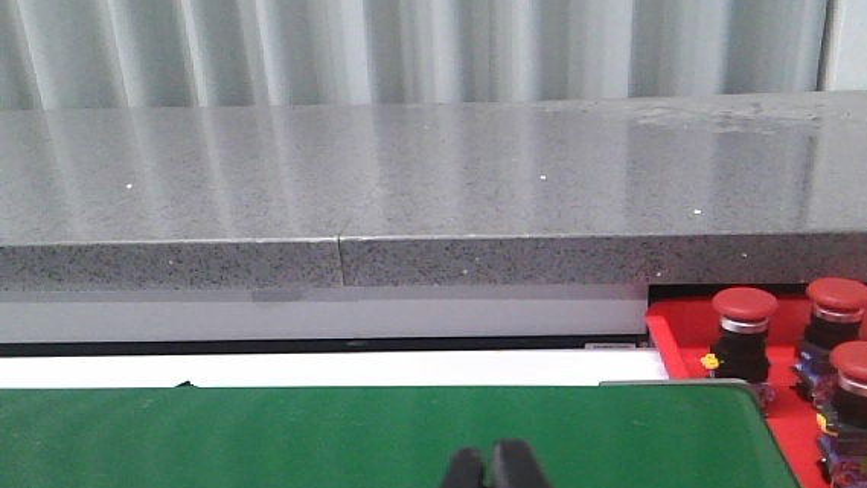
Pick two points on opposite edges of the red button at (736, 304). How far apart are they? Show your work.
Real size ≈ 3.7 cm
Edge pixels: (712, 304), (777, 304)
Size in the image = 777 - 712 = 65 px
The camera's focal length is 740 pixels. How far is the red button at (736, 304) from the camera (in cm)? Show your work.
Distance = focal length × real size / size in the image = 740 × 3.7 / 65 = 42.1 cm
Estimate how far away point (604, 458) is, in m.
0.33
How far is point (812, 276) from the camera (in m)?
0.52
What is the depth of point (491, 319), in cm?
56.7
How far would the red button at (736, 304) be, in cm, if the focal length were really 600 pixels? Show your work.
Distance = focal length × real size / size in the image = 600 × 3.7 / 65 = 34.2 cm
